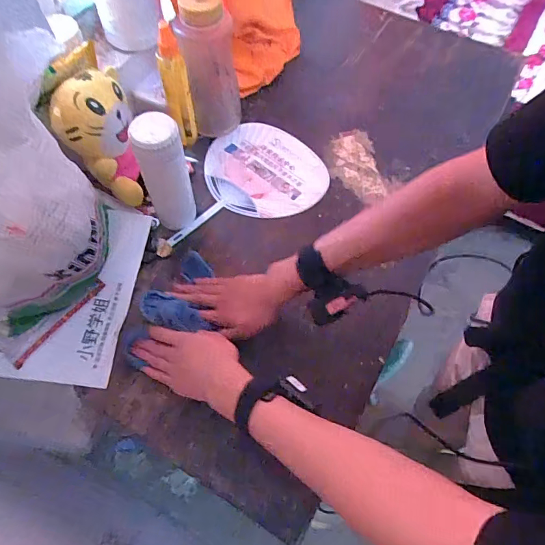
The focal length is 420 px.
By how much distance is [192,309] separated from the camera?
1.900ft

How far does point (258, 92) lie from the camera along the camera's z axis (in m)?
0.84

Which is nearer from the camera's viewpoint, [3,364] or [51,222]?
[51,222]

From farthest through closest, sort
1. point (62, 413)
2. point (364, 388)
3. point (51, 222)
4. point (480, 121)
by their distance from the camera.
point (480, 121) → point (62, 413) → point (364, 388) → point (51, 222)

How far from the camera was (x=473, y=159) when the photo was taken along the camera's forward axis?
0.39 m

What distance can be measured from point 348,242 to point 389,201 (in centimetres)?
6.3

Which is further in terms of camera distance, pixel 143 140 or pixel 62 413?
pixel 62 413

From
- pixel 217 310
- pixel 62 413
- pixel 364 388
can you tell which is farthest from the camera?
pixel 62 413

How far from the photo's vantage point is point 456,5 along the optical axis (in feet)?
4.82

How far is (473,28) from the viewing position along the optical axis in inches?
54.90

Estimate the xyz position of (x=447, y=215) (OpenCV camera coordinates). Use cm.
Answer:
(17.6, -5.7, 42.0)

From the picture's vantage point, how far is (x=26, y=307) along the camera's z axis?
0.55m

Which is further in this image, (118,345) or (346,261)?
(118,345)

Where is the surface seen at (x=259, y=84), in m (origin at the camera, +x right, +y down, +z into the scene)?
(-0.025, -0.373, 0.828)

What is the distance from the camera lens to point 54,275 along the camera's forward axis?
0.51 meters

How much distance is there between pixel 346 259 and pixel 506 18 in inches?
56.78

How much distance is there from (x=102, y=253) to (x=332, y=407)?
16.12 inches

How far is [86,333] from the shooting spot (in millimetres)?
590

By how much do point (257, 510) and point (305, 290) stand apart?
0.27 m

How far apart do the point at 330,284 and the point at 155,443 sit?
0.30 metres

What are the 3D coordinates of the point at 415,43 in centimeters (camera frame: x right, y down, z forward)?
(30.9, -49.7, 90.4)

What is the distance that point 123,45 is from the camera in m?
0.70

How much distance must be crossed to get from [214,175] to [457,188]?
1.441 feet
